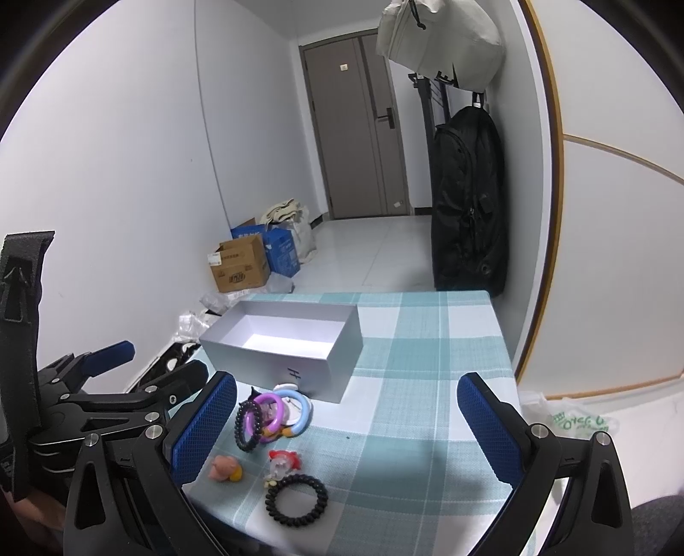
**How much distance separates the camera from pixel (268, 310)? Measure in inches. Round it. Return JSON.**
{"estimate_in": 14}

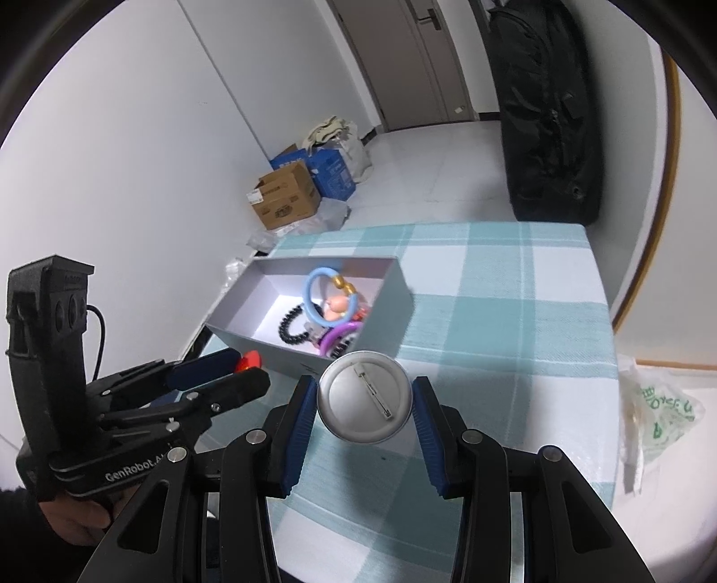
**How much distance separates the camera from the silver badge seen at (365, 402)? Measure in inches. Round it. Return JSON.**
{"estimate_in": 4}

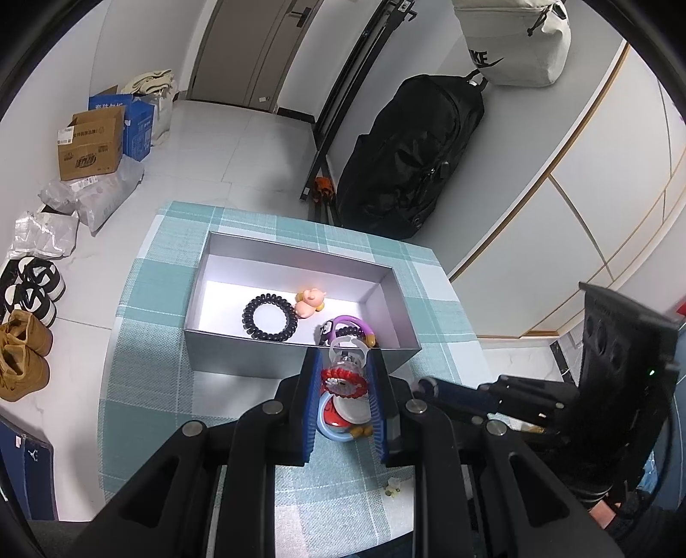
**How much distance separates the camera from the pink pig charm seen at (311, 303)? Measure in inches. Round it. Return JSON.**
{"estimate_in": 10}

